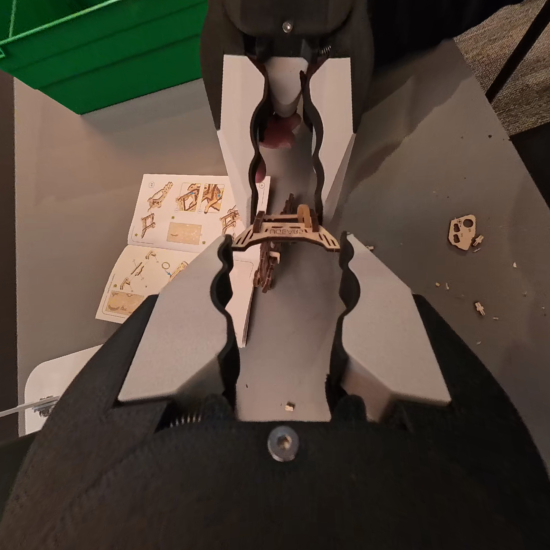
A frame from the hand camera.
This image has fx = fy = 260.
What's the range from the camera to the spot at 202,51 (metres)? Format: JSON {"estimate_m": 0.143}
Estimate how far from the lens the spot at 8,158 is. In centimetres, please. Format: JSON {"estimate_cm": 38.3}
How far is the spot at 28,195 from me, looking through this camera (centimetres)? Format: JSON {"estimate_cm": 36.3}
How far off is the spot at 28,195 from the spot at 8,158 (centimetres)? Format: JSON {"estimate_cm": 8.0}
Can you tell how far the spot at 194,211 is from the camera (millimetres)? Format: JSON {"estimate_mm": 290}
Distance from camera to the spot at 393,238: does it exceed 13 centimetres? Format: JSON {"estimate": true}
